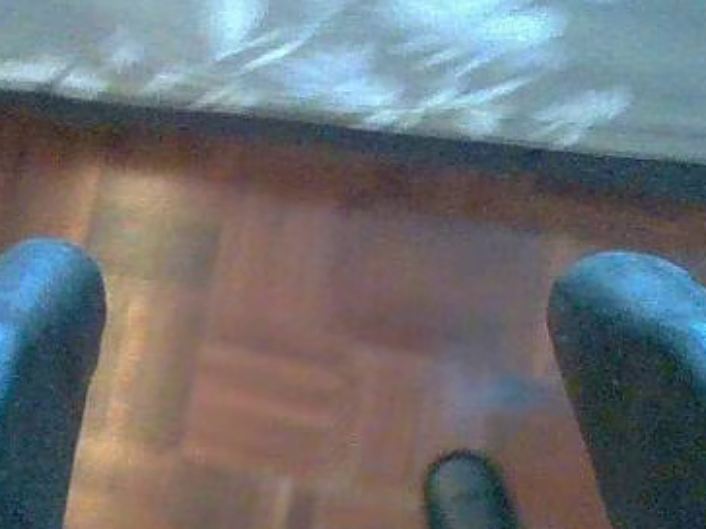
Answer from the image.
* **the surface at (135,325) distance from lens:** 0.690m
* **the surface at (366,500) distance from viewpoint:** 0.670m
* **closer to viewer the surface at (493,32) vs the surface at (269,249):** the surface at (493,32)
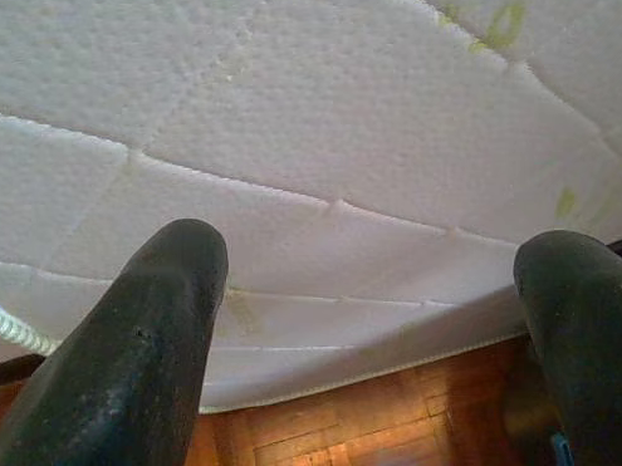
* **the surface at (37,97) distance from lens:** 0.178m
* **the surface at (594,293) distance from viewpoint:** 0.073m
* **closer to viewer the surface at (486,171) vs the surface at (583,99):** the surface at (583,99)
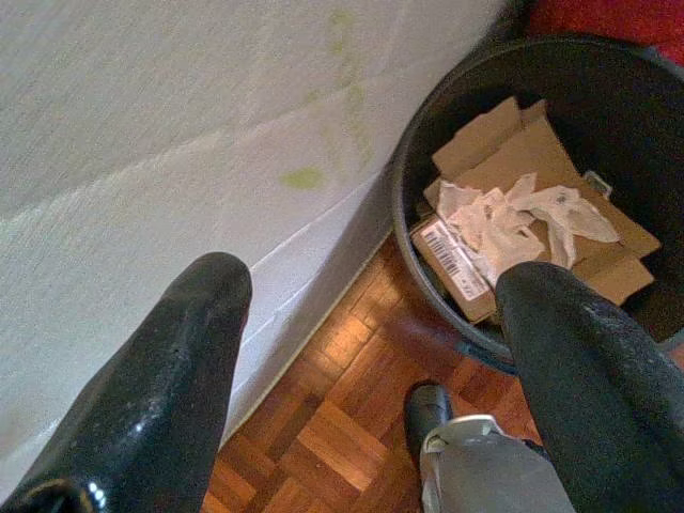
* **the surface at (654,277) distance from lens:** 0.416m
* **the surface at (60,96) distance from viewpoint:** 0.120m
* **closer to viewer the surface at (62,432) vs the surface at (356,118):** the surface at (62,432)
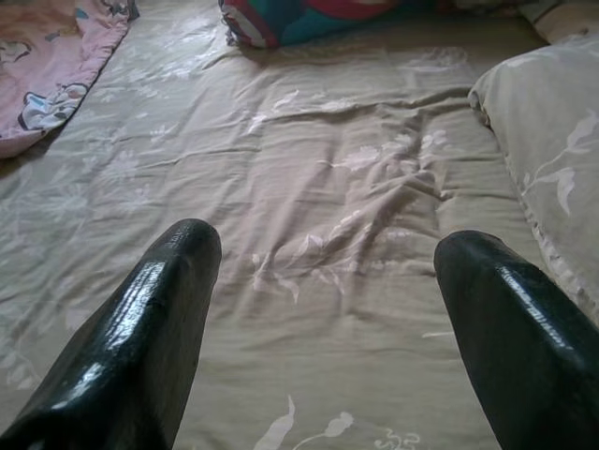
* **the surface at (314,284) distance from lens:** 0.458m
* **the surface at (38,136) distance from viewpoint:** 0.728m
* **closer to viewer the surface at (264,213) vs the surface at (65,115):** the surface at (264,213)
